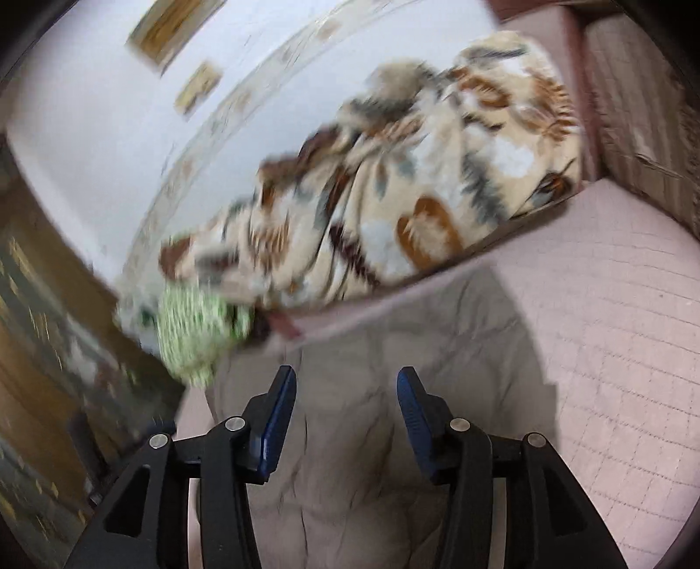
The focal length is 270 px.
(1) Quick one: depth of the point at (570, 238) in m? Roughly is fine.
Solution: 0.30 m
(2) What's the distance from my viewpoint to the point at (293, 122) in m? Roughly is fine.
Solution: 0.60 m
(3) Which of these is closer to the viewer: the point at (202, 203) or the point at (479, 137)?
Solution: The point at (479, 137)
